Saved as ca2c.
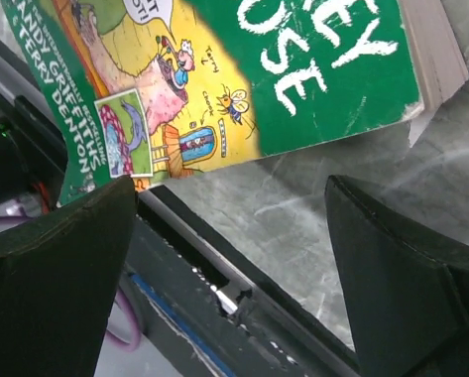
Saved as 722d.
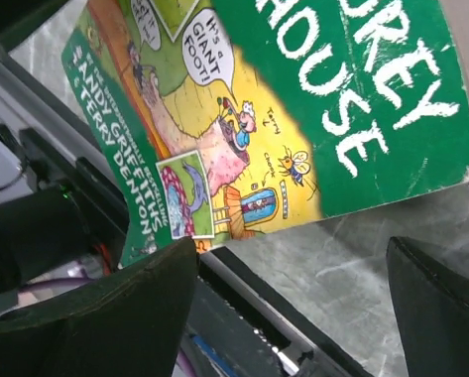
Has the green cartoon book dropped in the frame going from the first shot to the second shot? yes
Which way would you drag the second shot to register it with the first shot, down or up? up
